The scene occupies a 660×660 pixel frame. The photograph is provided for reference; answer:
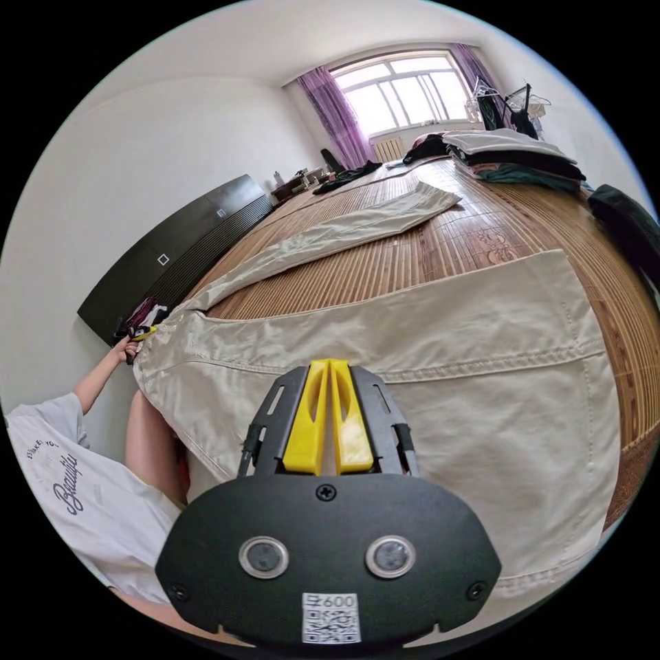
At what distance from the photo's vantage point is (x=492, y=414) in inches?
4.49

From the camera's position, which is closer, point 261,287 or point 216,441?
point 216,441

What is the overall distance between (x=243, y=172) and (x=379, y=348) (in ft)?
10.11

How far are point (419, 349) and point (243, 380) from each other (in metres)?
0.28

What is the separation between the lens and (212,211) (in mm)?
1628

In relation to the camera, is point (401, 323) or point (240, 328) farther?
point (240, 328)

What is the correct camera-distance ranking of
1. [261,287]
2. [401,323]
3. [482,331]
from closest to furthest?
[482,331], [401,323], [261,287]

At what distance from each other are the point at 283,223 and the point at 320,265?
2.648ft

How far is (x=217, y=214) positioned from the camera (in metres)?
1.69

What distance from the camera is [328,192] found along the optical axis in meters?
1.16

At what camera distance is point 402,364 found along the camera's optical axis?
0.20 meters

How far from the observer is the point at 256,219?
2.12 m

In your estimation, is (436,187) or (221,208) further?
(221,208)

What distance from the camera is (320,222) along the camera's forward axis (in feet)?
2.24

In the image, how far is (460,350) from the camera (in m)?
0.16

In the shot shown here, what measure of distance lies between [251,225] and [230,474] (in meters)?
2.57

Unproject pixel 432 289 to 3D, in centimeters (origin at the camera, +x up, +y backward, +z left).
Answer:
(6.5, -23.1, -13.7)

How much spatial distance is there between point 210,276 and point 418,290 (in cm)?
128.4

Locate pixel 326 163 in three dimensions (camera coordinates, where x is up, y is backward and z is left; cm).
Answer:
(416.2, -354.7, 4.7)

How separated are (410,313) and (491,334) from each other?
0.338 ft

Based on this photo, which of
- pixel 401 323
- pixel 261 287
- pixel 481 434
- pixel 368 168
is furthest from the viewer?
pixel 368 168

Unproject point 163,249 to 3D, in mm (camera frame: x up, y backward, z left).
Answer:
(816, -1285, 1498)

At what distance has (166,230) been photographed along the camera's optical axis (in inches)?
50.26
